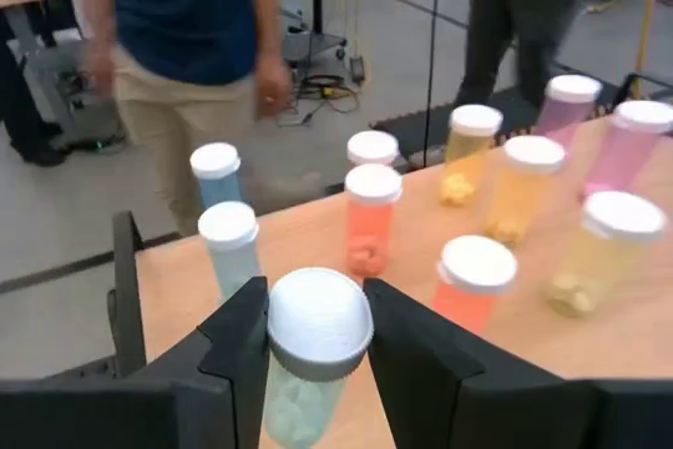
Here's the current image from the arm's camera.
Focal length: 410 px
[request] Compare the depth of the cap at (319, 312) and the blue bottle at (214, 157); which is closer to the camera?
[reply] The cap.
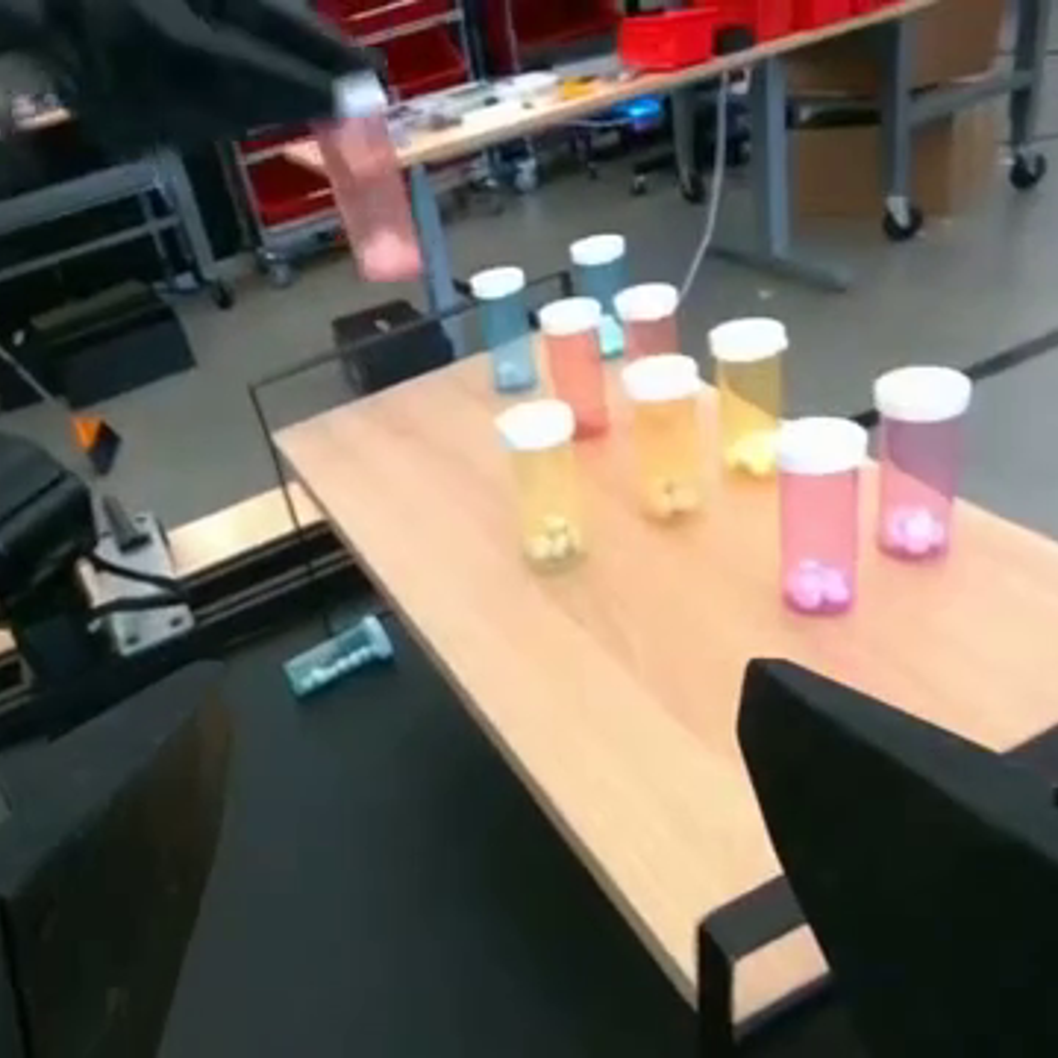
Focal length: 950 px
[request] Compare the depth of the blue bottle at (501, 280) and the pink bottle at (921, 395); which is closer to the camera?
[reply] The pink bottle.
